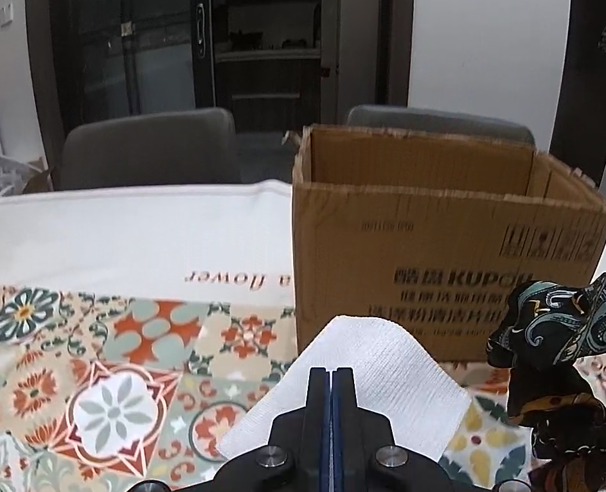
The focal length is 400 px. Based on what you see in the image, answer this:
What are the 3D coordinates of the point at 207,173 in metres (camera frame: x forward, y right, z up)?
(0.685, -0.170, 0.131)

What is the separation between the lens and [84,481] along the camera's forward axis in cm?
21.4

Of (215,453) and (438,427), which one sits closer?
(438,427)

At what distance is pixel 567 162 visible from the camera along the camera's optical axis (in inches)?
112.15

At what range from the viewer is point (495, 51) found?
1.167 meters

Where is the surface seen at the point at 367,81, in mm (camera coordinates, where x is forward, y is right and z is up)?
(1475, 249, 665)

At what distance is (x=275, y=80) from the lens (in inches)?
124.42

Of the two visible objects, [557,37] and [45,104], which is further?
[45,104]

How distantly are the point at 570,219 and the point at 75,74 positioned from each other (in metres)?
1.905

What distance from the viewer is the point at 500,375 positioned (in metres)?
0.291

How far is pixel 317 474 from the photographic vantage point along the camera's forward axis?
0.074m

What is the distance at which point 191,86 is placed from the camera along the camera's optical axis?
1.483 metres

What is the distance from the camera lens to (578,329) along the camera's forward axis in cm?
13.4

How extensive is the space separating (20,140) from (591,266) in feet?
6.894

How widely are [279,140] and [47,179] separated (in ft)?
6.646

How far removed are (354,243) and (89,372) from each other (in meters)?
0.257

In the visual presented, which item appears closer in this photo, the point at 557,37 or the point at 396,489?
the point at 396,489
